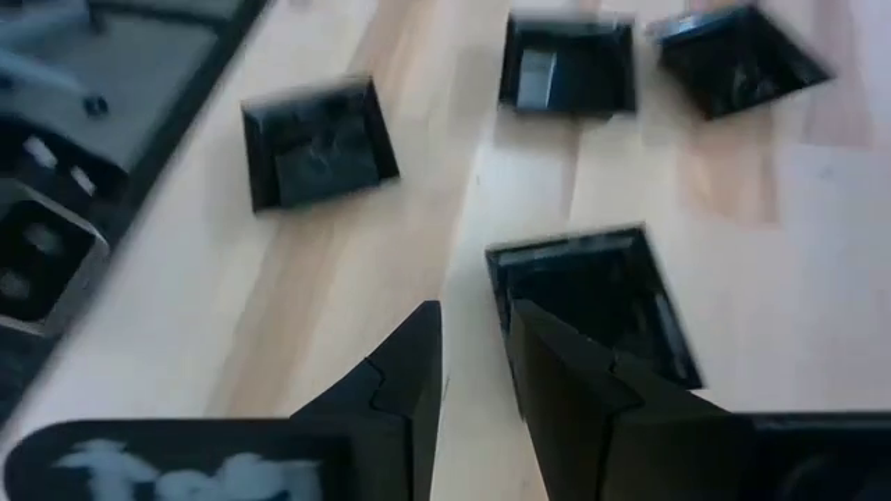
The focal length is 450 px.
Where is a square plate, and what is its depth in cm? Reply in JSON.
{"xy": [320, 148], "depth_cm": 20.8}
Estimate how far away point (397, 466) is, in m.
0.047
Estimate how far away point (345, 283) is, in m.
0.188
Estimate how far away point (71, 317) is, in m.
0.180
